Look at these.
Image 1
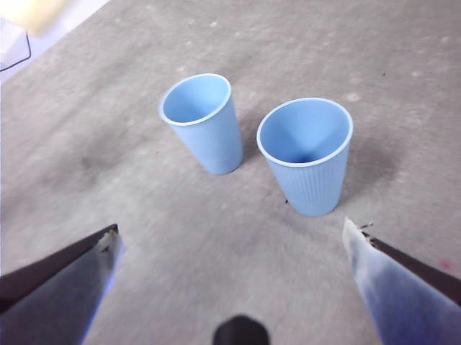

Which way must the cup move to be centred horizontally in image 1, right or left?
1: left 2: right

1: left

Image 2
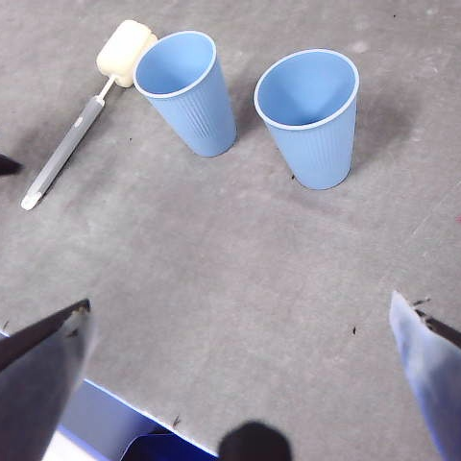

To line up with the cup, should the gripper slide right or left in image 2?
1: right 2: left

1: right

